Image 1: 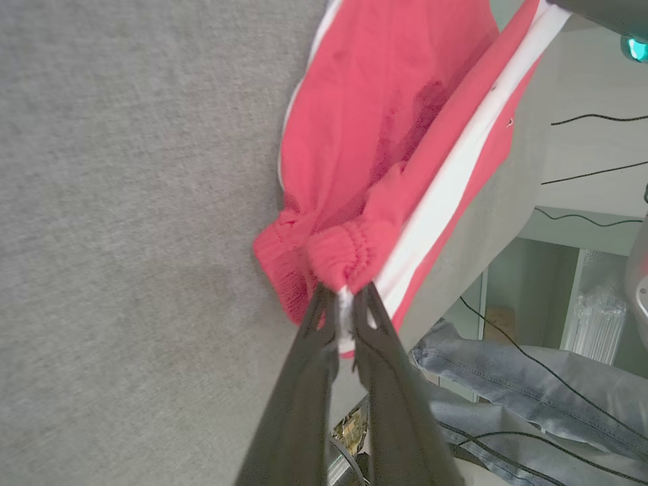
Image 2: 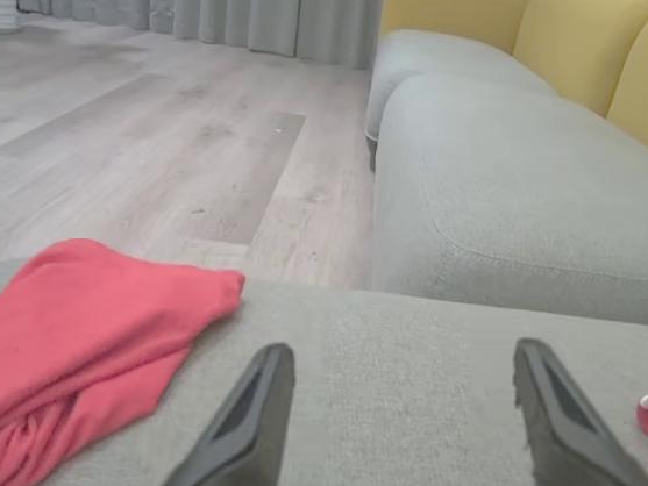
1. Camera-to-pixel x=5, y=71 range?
2.409 m
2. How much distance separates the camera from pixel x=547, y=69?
2.074 m
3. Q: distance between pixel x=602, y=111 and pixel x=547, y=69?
0.539 m
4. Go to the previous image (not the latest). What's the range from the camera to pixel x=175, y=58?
0.126 m
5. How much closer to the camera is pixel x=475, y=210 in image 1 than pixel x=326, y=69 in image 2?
3.064 m
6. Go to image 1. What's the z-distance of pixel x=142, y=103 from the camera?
0.122 m
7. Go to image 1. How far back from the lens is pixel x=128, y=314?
0.131 m
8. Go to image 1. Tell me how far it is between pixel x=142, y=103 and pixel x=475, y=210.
0.346 m
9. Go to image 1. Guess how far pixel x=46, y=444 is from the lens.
0.119 m
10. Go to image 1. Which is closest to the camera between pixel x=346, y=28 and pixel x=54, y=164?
pixel x=54, y=164
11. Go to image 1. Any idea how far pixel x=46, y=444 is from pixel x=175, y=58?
0.151 m
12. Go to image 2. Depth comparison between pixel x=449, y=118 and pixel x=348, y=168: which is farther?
pixel x=348, y=168
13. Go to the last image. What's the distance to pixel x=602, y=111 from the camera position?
1.601 m
